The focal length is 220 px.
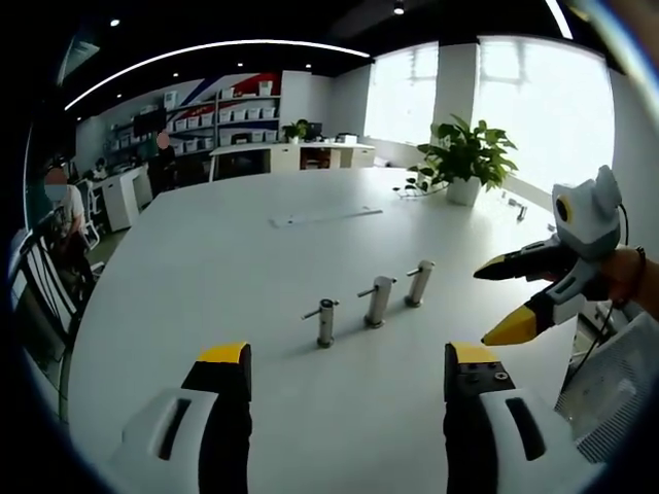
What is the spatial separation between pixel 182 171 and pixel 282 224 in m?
4.365

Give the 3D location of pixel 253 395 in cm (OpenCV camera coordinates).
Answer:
(-8.5, 13.8, 16.1)

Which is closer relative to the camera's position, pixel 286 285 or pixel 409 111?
pixel 286 285

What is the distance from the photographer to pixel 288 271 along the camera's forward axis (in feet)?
1.092

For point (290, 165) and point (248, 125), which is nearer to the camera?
point (290, 165)

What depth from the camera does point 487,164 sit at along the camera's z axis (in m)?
0.634

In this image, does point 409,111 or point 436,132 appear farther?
point 409,111

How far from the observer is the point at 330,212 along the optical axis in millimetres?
552

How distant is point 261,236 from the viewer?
16.61 inches

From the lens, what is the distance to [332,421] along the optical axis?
5.89 inches

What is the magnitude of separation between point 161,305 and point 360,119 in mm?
4722

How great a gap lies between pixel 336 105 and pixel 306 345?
5736 mm

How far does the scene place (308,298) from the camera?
0.939 ft

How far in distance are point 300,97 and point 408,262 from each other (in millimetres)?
5506

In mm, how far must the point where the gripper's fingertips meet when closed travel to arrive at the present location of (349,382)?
101

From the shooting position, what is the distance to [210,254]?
35.1cm

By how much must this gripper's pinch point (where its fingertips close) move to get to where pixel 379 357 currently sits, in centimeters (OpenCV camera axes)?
(3.5, 5.7, 9.9)

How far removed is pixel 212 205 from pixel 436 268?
24.51 inches

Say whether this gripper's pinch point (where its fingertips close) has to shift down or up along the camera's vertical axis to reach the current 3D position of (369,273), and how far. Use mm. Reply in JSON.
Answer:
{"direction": "up", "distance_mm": 23}

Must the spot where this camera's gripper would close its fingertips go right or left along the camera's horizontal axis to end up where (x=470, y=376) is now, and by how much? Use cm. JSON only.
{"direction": "right", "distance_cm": 4.8}

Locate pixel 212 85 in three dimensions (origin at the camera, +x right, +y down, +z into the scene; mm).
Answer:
(-3002, -3790, 3224)

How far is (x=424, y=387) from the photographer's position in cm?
18.1

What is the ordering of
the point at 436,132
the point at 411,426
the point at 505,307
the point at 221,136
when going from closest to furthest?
the point at 411,426 → the point at 505,307 → the point at 436,132 → the point at 221,136

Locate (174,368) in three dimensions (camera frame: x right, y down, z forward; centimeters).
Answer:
(-18.5, 12.9, 15.8)

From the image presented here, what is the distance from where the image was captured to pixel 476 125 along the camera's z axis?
2.003 m

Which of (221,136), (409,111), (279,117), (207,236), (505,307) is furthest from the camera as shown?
(279,117)

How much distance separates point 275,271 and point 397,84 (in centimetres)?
405.7
